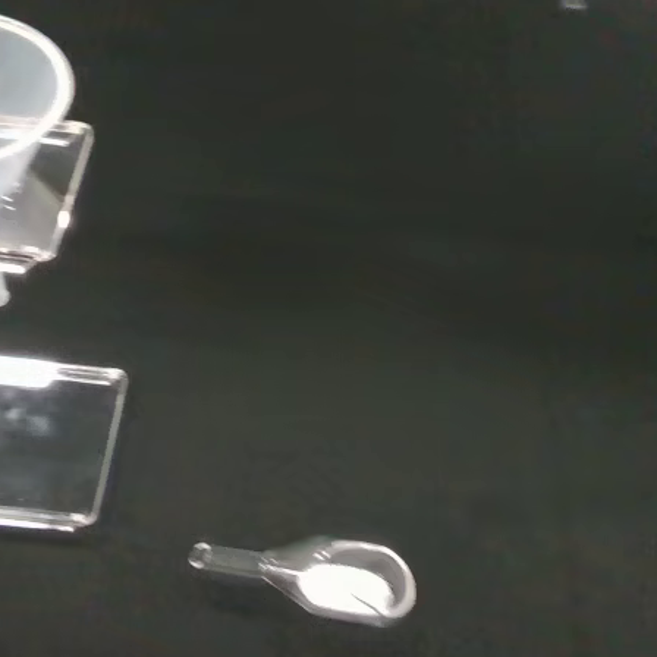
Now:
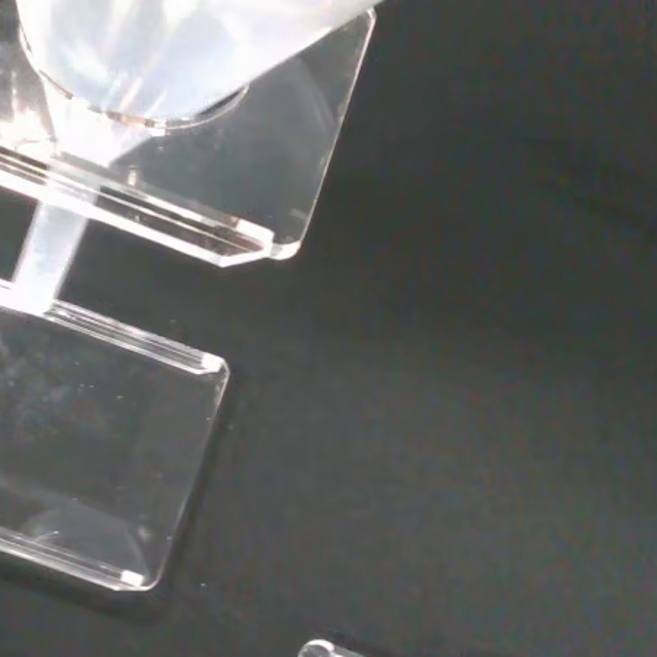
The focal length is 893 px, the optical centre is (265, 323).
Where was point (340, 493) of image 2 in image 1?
[219, 439]
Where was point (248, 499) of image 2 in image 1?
[153, 456]
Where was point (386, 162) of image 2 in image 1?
[227, 212]
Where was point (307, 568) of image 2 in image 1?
[200, 491]
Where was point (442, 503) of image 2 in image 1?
[293, 431]
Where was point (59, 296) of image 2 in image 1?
[1, 354]
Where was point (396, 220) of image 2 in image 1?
[239, 250]
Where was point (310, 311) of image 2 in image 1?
[182, 325]
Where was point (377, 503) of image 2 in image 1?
[246, 440]
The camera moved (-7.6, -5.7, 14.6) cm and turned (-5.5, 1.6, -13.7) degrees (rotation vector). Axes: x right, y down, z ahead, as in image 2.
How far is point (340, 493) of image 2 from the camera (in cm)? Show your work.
Match in image 1: (219, 439)
Lens distortion: small
Corrected for the turn = (219, 439) rotated by (5.5, -1.6, 13.7) degrees = (179, 337)
Shift in x = 179 - 340 = -161 px
Pixels from centre = 179 - 265 = -86 px
Depth = (focal length * move right - pixels from centre * move ahead) / shift = (893 * (-7.6) - (-86) * 14.6) / (-161) = (-6786.8 - (-1255.6)) / (-161) = -5531.2 / (-161) = 34.4 cm
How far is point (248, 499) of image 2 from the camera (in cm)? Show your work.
Match in image 1: (153, 456)
Lens distortion: small
Corrected for the turn = (153, 456) rotated by (5.5, -1.6, 13.7) degrees = (111, 337)
Shift in y = 337 - 499 = -162 px
Pixels from centre = 337 - 323 = 14 px
Depth = (focal length * move down - pixels from centre * move ahead) / shift = (893 * (-5.7) - 14 * 14.6) / (-162) = (-5090.1 - 204.4) / (-162) = -5294.5 / (-162) = 32.7 cm
